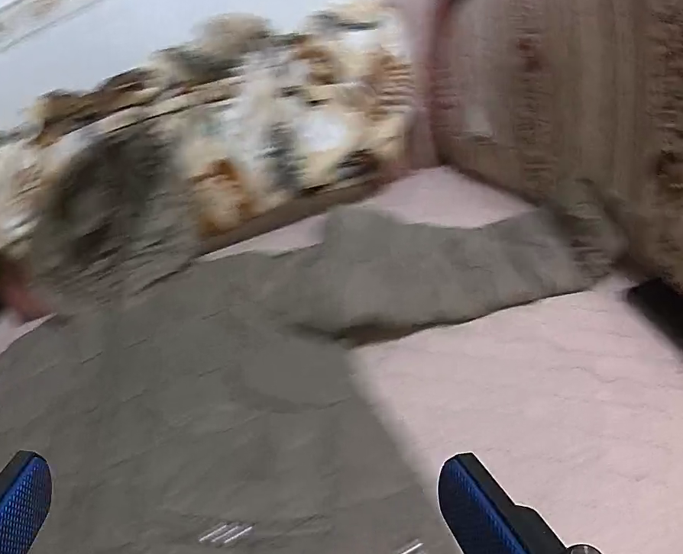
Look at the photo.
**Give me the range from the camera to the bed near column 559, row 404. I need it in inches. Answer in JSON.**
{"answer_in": 15.2}

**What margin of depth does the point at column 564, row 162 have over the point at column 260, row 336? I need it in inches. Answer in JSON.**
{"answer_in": 5.1}

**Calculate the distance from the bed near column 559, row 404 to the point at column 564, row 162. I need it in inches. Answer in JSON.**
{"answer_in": 14.7}

